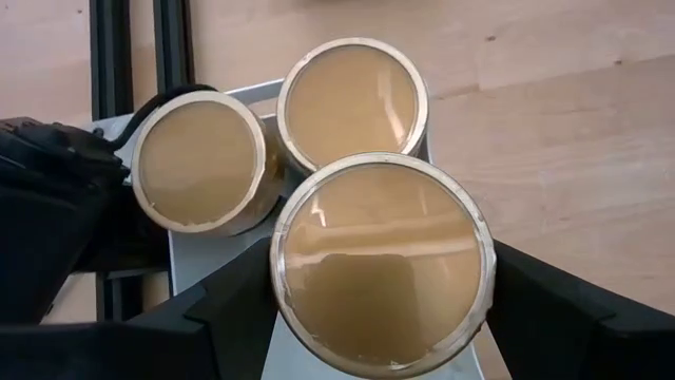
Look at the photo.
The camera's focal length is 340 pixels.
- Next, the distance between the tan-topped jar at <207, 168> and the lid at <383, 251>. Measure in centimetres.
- approximately 8.6 centimetres
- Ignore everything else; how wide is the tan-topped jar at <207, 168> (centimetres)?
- approximately 6.1 centimetres
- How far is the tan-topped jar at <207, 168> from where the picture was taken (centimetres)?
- approximately 13.6 centimetres
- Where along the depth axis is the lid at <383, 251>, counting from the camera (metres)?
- approximately 0.082 metres
